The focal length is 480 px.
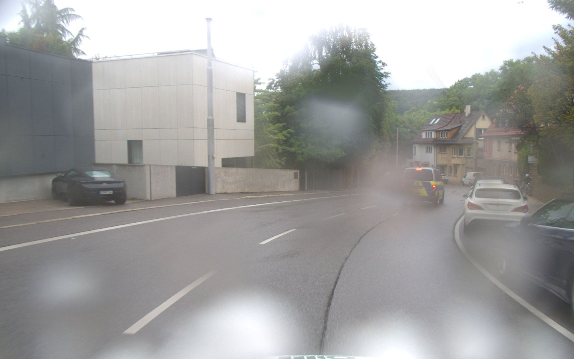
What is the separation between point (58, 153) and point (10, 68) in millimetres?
3755

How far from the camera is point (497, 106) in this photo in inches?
875

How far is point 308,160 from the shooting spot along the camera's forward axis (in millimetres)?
37428

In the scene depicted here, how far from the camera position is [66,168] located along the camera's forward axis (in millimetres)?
20644

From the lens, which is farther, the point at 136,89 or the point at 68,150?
the point at 136,89

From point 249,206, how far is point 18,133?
9.25m

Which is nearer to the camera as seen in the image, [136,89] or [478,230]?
[478,230]

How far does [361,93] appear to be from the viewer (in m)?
39.7

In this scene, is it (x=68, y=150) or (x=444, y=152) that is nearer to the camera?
(x=68, y=150)

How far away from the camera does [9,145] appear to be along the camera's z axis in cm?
1787

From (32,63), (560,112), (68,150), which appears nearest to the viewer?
(560,112)

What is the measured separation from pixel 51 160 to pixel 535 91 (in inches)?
738

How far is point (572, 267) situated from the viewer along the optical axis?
5.49 metres

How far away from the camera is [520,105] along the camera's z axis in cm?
2106

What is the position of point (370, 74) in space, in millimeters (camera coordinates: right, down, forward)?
(6451, -7898, 39413)

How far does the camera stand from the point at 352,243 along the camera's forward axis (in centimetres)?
1107

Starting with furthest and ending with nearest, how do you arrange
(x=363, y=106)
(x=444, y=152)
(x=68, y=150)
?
(x=444, y=152) > (x=363, y=106) > (x=68, y=150)

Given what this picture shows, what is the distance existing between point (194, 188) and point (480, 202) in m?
14.0

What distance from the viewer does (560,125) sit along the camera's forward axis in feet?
54.0

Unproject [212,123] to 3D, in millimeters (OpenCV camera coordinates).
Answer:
(-4001, -2529, 24283)

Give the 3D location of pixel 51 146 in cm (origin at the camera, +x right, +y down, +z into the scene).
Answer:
(-987, -119, 1985)

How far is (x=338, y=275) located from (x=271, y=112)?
34.2 metres

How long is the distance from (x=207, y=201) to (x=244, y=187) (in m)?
6.83
